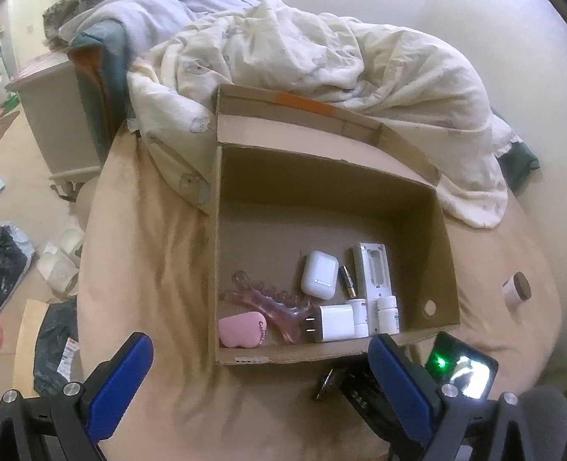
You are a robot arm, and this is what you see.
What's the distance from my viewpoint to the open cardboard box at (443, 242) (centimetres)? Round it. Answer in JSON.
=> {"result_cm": 29}
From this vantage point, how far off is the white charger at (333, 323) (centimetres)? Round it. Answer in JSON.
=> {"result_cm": 27}
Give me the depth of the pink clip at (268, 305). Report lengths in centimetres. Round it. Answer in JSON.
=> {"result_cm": 28}
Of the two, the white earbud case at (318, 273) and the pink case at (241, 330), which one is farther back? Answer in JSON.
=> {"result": "white earbud case"}
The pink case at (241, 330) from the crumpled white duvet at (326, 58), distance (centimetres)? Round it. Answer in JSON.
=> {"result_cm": 49}
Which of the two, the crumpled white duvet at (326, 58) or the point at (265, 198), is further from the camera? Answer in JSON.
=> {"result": "crumpled white duvet at (326, 58)"}
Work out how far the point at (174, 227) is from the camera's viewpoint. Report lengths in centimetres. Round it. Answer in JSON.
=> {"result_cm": 31}
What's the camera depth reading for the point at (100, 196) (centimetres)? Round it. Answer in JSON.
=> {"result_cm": 32}
